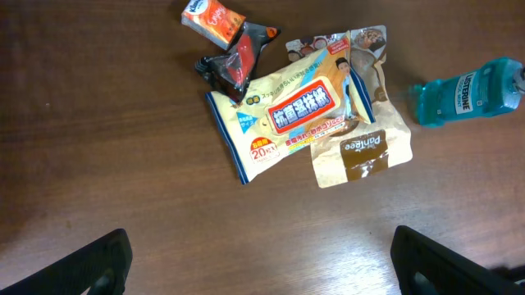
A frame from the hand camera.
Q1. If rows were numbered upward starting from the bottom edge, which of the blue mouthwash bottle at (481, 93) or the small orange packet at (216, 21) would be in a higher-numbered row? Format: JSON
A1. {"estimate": "the small orange packet"}

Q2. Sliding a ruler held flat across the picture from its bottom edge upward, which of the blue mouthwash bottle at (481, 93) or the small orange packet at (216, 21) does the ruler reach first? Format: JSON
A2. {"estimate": "the blue mouthwash bottle"}

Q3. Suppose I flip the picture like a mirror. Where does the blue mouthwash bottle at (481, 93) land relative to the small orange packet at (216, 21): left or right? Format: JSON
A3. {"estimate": "left"}

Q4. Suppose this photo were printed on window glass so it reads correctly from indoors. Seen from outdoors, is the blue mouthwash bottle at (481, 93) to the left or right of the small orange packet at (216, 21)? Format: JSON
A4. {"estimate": "left"}

